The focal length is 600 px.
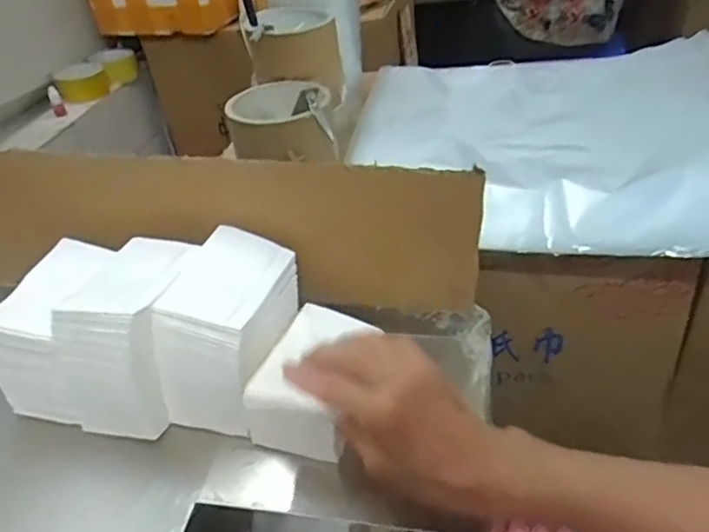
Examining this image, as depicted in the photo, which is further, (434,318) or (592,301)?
(592,301)

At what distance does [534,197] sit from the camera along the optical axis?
53.7 centimetres

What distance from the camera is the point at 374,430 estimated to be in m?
0.341

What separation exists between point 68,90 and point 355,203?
33.50 inches

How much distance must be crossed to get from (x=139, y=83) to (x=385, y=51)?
49.3 cm

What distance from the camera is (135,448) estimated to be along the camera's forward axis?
0.462 m

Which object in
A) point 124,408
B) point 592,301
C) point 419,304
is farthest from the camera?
point 592,301

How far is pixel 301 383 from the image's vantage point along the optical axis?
0.388 metres

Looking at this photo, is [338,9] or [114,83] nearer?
[338,9]

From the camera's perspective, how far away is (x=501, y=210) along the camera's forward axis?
0.531 meters

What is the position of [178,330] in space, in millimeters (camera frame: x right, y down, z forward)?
(-120, 44, 410)

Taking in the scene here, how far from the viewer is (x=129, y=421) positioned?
17.46 inches

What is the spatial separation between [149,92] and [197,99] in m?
0.103

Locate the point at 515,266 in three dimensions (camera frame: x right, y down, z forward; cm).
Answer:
(16.0, 0.0, 59.7)

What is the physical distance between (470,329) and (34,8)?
101.4cm

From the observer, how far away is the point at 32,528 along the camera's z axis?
1.415 feet

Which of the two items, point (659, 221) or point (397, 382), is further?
point (659, 221)

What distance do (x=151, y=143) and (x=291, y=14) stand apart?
721 mm

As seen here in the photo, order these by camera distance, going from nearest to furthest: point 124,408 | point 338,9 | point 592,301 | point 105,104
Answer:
point 124,408
point 592,301
point 338,9
point 105,104

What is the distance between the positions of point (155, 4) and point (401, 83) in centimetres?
59.1

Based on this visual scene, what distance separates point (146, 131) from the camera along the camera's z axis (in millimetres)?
1250

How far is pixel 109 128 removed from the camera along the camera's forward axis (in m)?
1.124

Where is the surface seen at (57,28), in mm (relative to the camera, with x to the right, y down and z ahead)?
(-548, -439, 1112)
